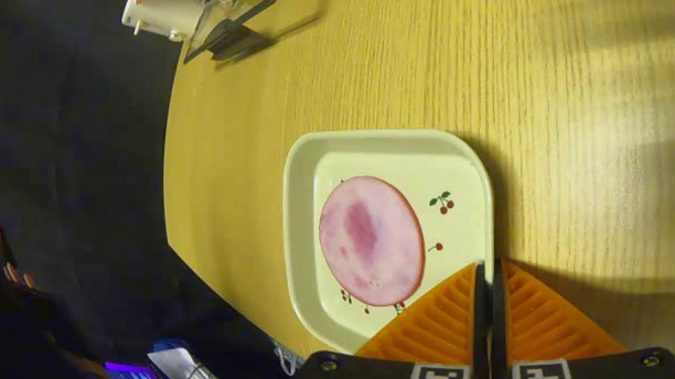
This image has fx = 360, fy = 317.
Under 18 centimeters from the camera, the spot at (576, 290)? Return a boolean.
True
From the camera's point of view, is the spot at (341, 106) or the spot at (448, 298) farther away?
The spot at (341, 106).
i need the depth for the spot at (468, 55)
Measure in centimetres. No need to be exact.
15 centimeters.
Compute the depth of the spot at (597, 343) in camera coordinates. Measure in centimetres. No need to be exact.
7 centimeters.
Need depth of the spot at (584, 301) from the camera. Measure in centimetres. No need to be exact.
11 centimeters.
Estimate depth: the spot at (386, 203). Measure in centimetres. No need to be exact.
19 centimeters.
